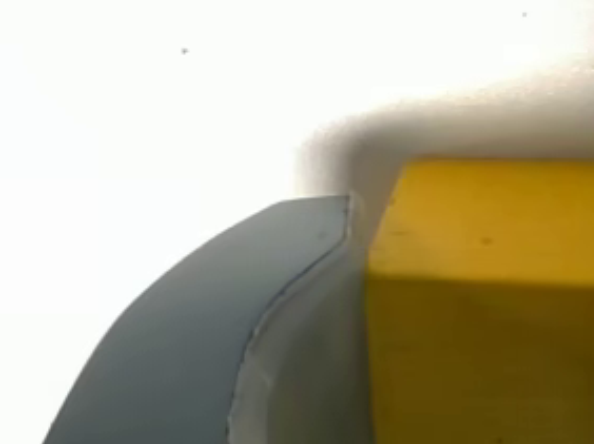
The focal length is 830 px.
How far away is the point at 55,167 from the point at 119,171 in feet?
0.046

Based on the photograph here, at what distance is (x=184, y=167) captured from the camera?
0.162 m

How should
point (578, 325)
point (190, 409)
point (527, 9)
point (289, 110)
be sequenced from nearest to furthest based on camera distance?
point (190, 409) → point (578, 325) → point (527, 9) → point (289, 110)

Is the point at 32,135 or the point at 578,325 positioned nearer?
the point at 578,325

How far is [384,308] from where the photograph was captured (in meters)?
0.109

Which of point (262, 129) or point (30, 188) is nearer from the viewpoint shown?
point (262, 129)

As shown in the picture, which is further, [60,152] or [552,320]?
[60,152]

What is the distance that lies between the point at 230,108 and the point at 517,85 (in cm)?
5.1

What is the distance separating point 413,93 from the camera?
0.463 feet

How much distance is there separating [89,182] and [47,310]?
0.126 ft

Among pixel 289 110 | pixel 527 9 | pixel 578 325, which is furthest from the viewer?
pixel 289 110

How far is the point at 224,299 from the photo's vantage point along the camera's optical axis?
3.84 inches

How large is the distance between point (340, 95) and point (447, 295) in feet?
0.170

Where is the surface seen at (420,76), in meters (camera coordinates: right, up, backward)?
(0.021, 0.024, -0.139)

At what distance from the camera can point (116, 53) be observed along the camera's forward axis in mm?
154

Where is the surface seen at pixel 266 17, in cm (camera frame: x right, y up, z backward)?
(-0.5, 3.4, -14.3)

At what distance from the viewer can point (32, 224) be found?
0.589 ft

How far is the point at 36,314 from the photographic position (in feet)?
0.633

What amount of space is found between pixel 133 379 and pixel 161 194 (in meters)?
0.083

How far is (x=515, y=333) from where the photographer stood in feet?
0.344

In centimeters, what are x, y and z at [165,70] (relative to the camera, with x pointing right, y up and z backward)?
(-2.3, 2.7, -15.3)

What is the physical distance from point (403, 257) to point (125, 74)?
2.82 inches

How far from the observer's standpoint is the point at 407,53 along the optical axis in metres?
0.138
